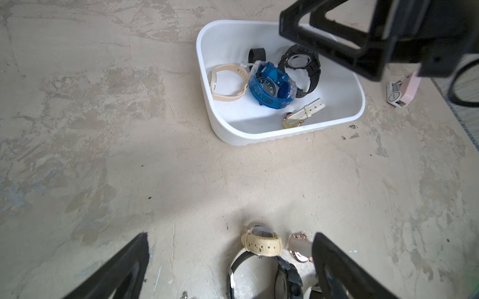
Only counting the approach direction, the cream-strapped watch at x=262, y=244 is forward of the fingertip plane by 5 cm.
Pointing the TCP at the cream-strapped watch at x=262, y=244 means moving it in the image down.
Relative to my fingers, the cream-strapped watch at x=262, y=244 is on my right.
